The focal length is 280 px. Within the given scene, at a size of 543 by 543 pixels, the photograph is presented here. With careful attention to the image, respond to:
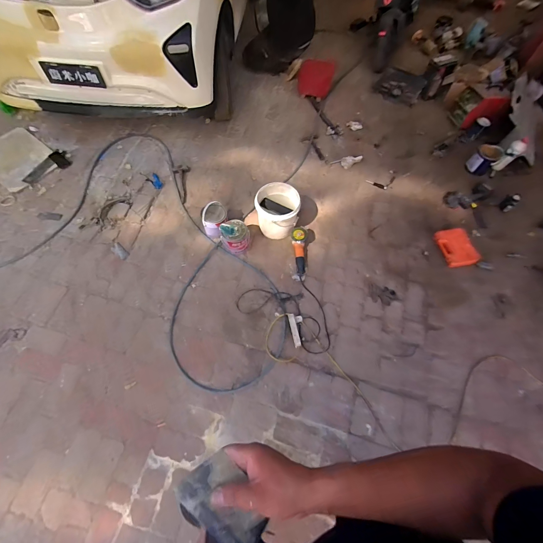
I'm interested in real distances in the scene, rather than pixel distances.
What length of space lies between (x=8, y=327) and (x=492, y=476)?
1999 millimetres

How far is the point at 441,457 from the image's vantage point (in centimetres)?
37.9

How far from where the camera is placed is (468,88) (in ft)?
6.867

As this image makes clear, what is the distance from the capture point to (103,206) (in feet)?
5.973

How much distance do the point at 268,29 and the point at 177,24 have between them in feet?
3.401

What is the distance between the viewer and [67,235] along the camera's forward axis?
1709 mm

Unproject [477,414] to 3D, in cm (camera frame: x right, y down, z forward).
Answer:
(100.0, 69.2, 134.6)

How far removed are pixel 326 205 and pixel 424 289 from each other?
0.789 metres

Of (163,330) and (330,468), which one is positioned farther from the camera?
(163,330)

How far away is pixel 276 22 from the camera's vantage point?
2.097 metres

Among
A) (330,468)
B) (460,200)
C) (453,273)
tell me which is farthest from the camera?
(460,200)

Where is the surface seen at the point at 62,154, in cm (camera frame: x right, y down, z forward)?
(-147.2, -82.5, 196.0)

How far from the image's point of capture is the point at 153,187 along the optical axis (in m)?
1.882

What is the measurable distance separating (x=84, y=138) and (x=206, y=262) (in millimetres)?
1394

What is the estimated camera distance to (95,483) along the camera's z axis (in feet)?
3.981

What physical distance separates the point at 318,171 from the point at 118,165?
55.54 inches

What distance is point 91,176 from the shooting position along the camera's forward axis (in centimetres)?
192.4

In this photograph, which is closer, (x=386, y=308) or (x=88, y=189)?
(x=386, y=308)

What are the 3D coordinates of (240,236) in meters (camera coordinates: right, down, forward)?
(-0.178, -0.200, 1.579)

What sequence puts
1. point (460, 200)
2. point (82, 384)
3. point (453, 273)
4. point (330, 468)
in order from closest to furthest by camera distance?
point (330, 468), point (82, 384), point (453, 273), point (460, 200)

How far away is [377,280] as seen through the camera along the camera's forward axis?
1.624m

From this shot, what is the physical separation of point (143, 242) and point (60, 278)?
48.6cm

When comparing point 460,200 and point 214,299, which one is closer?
point 214,299
